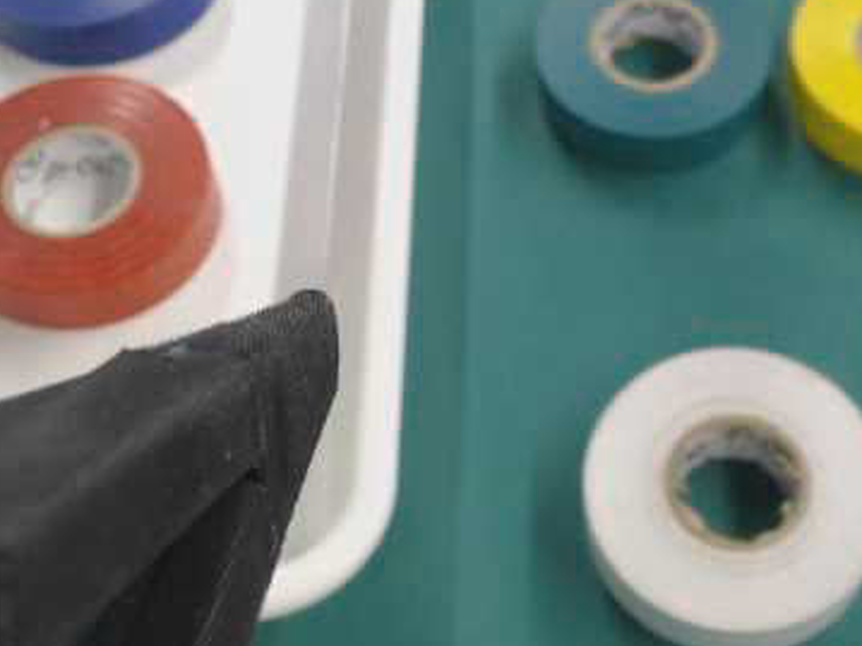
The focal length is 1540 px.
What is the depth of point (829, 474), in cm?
39.1
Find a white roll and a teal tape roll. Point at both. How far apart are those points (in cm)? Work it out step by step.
White roll: at (719, 594), depth ≈ 37.4 cm
Teal tape roll: at (649, 42), depth ≈ 48.3 cm
Offset across the image ≈ 15.1 cm
Depth offset = 48.3 - 37.4 = 10.9 cm
Distance = √(offset across the image² + depth offset²) = √(15.1² + 10.9²) = 18.6 cm
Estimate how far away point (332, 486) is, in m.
0.402
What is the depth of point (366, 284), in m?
0.397
